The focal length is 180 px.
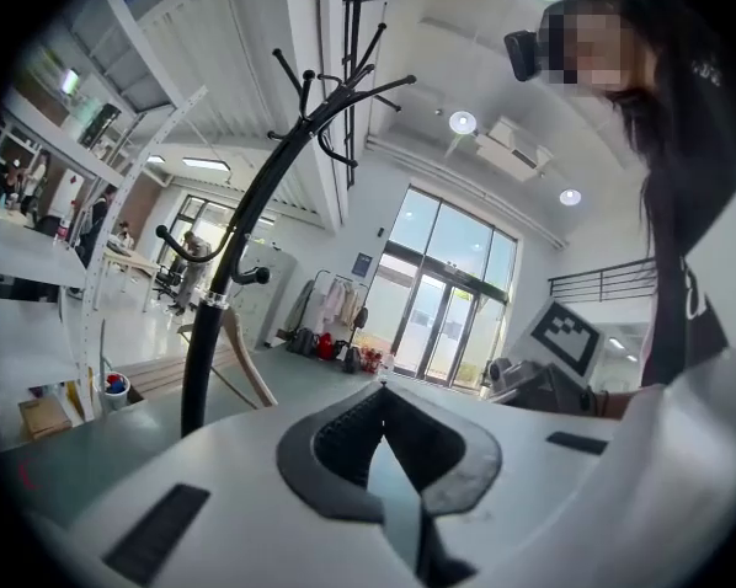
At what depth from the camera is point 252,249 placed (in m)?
3.114

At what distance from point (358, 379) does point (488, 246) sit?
4516 mm

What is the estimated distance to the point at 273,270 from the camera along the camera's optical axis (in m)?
3.132

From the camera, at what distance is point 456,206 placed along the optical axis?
431.6 cm

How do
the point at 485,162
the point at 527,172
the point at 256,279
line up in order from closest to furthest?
the point at 256,279, the point at 527,172, the point at 485,162

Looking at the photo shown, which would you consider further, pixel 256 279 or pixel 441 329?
pixel 441 329

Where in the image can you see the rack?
(203,356)

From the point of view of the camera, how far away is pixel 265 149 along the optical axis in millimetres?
1912

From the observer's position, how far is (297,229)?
11.907 feet

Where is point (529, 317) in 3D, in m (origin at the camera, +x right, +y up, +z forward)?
(4.241, -0.665, 3.892)

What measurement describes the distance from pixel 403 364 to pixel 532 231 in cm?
524.2

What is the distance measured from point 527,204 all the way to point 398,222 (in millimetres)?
3652

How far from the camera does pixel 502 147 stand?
2699mm

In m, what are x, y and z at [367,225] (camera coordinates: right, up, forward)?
(-0.023, 1.454, 3.807)

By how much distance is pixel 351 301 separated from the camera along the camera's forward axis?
339.5 cm

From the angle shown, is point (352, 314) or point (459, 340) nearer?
point (352, 314)

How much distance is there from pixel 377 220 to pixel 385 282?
4.443ft

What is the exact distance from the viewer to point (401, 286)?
156.84 inches
